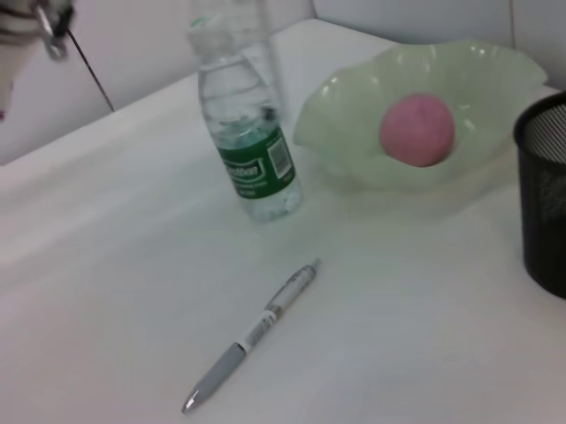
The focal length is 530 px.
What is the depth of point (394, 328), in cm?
35.7
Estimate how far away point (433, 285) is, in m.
0.38
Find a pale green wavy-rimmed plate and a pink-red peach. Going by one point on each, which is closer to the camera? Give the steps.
Pale green wavy-rimmed plate: pixel (495, 53), depth ≈ 50.6 cm
Pink-red peach: pixel (417, 130), depth ≈ 45.1 cm
Comparison: 45.1 < 50.6
Answer: pink-red peach
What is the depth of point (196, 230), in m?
0.51
